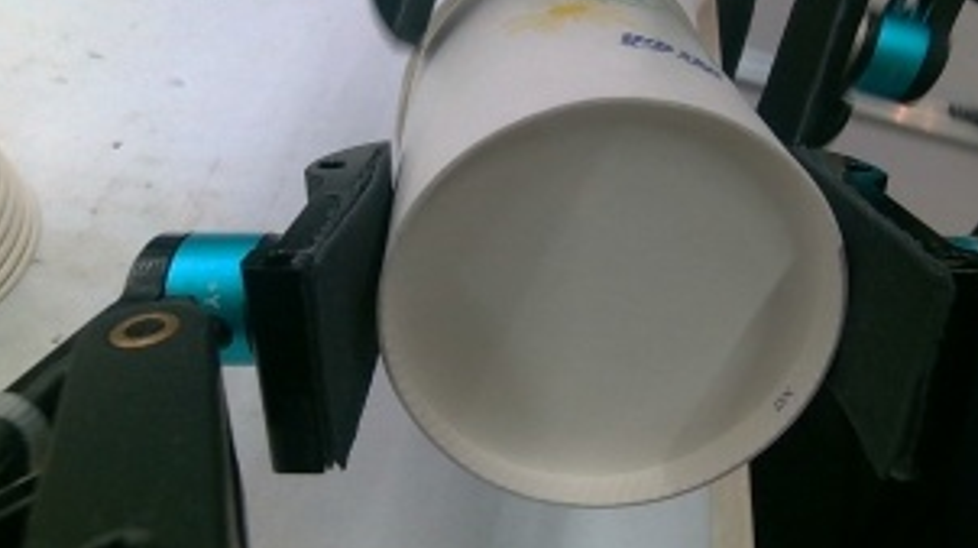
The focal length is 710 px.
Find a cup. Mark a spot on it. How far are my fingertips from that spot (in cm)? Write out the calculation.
Where the fingertips would meet: at (584, 233), depth ≈ 11.4 cm
Cup: at (613, 293), depth ≈ 8.3 cm
Ahead = object depth − fingertip depth = 8.3 − 11.4 = -3.1 cm
Right of the fingertips ≈ 0.1 cm
Down from the fingertips ≈ 0.5 cm
Total distance = √(ahead² + right² + down²) = √((-3.1)² + 0.1² + 0.5²) = 3.1 cm
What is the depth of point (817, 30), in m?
0.125
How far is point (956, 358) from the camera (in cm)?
7.4
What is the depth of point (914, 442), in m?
0.078
